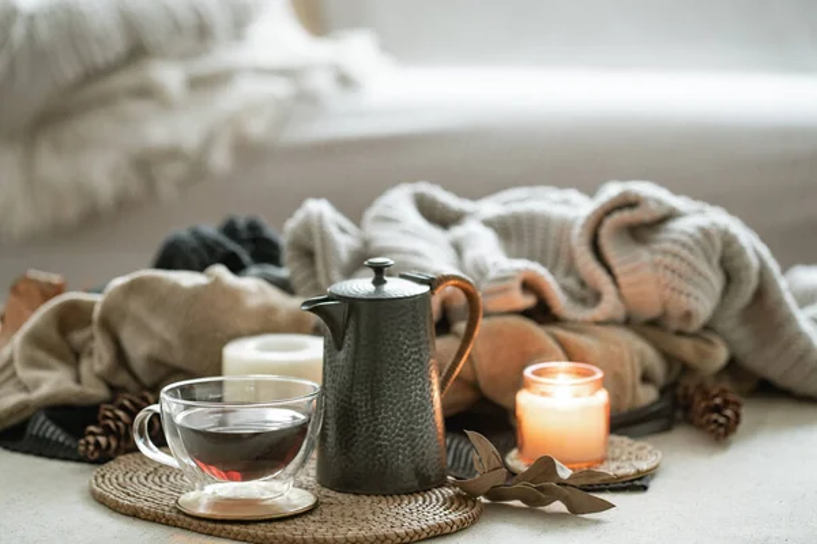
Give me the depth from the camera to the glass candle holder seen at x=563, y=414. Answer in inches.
54.2
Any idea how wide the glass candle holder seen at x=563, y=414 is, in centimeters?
7.3
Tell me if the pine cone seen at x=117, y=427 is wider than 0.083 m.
no
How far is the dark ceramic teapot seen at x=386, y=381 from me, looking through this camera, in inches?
50.8
